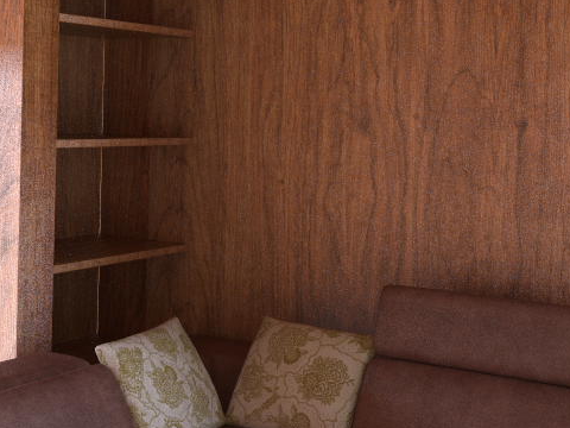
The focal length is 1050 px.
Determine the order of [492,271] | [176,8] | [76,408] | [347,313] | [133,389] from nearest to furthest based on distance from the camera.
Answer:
[76,408] → [133,389] → [492,271] → [347,313] → [176,8]

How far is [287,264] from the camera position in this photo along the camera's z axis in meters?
3.56

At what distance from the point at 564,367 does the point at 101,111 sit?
1.96 meters

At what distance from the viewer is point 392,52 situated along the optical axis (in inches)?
130

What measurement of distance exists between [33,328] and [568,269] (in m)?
1.57

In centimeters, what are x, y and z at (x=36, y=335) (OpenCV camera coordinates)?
(-74, 36, 313)

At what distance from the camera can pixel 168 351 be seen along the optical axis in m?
3.11

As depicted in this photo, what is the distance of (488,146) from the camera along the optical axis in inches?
125

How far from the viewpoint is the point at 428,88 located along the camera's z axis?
326 cm

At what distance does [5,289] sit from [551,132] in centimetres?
165

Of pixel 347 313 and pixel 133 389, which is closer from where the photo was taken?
pixel 133 389

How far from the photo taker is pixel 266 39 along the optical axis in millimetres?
3541

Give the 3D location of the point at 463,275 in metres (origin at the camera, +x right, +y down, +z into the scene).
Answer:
(0.54, 0.18, 3.24)

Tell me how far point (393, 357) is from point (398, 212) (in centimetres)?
48

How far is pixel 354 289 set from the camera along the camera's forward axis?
3439 millimetres

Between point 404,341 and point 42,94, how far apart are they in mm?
1278

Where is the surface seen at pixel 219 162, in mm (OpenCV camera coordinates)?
(-231, -181, 3676)

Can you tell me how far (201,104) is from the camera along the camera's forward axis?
3.70 m

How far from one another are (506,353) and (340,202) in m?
0.78

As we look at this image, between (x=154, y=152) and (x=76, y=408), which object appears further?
(x=154, y=152)

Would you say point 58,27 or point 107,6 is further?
point 107,6

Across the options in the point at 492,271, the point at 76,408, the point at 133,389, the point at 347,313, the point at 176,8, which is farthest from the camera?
the point at 176,8

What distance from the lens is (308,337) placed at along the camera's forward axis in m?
3.21
